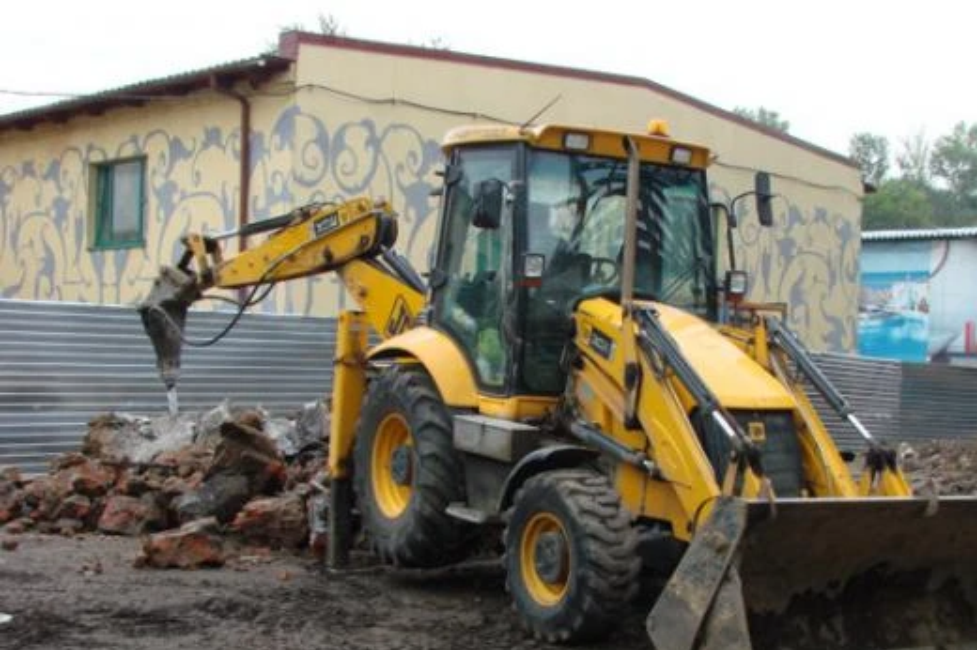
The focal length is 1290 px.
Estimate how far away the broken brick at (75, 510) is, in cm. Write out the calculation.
Edge pixels: (57, 508), (94, 508)
Physical size: about 29.9 cm
Size in the image = 94 - 57 = 37 px
Depth = focal length * physical size / size in the image = 1290 * 29.9 / 37 = 1042.5 cm
